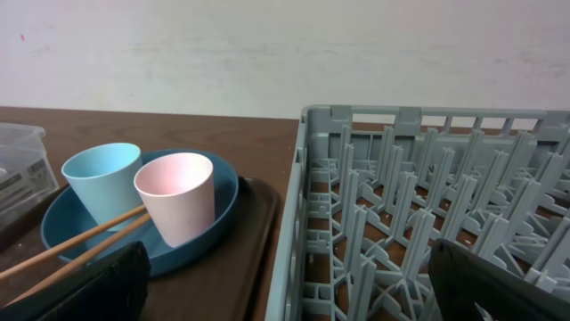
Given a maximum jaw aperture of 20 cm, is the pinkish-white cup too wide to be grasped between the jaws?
nope
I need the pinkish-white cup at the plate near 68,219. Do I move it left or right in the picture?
left
